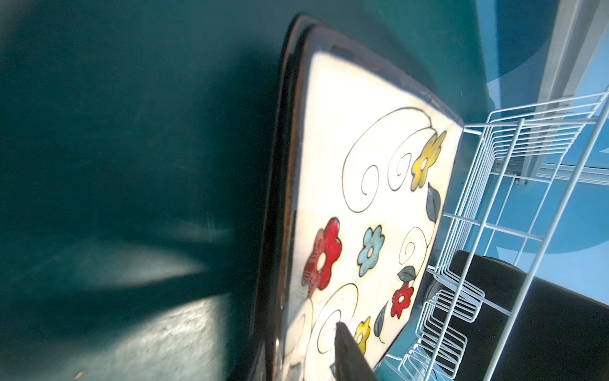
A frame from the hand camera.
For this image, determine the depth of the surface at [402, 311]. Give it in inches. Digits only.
9.2

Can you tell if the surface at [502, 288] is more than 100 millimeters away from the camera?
yep

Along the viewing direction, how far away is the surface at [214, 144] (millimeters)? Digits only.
80

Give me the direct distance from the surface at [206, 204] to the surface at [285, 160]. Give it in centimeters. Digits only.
3.7

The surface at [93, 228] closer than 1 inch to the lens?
nope

